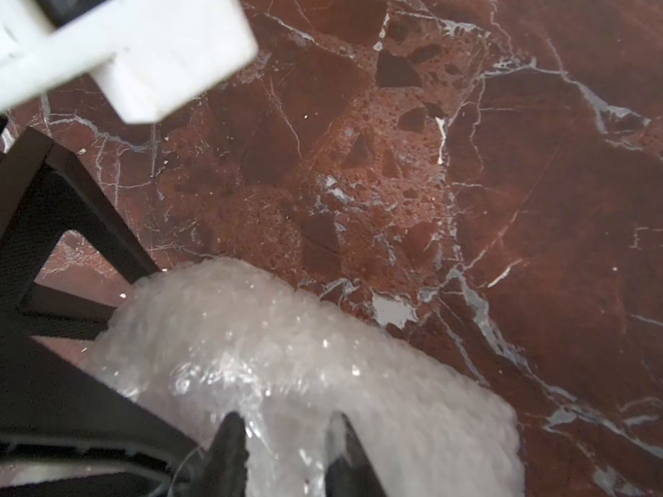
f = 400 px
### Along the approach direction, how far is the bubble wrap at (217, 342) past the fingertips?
around 2.6 cm

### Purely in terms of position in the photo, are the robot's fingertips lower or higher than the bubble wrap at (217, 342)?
lower

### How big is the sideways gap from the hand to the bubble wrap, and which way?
2.0 cm left

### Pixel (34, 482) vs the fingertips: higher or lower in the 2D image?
lower

